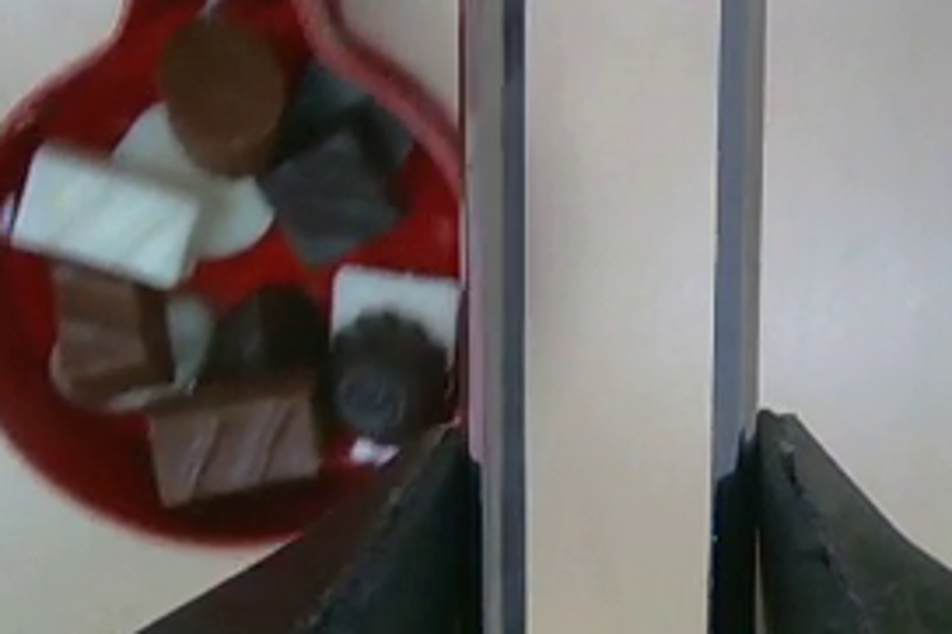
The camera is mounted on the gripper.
is the brown chocolate near [222, 85] over 0.041m wide
Return a boolean.
False
For this image, determine the depth of the brown chocolate near [222, 85]. (in meters) A rough figure will do.
0.27m
